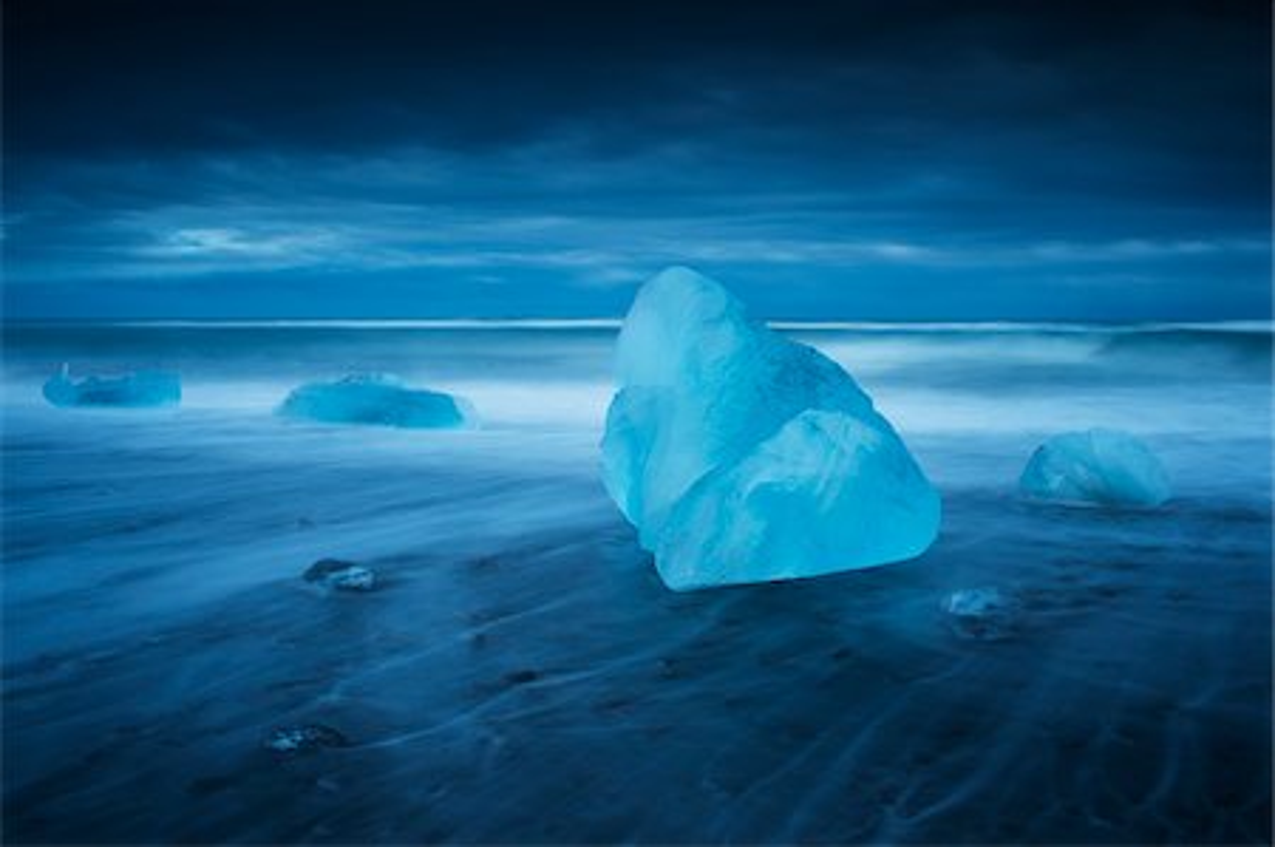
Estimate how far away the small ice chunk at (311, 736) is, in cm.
260.9
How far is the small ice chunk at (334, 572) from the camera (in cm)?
409.4
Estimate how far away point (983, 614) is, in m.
3.676
